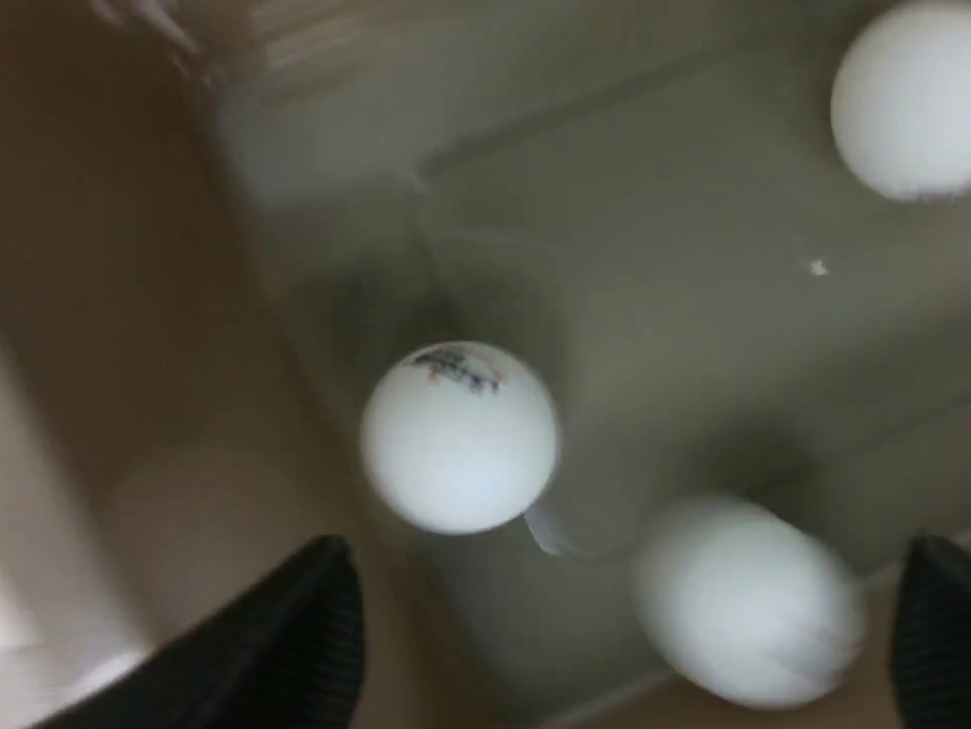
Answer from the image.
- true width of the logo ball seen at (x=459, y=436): 4 cm
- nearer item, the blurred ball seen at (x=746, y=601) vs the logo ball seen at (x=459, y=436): the logo ball
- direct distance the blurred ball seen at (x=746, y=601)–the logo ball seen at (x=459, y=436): 7 cm
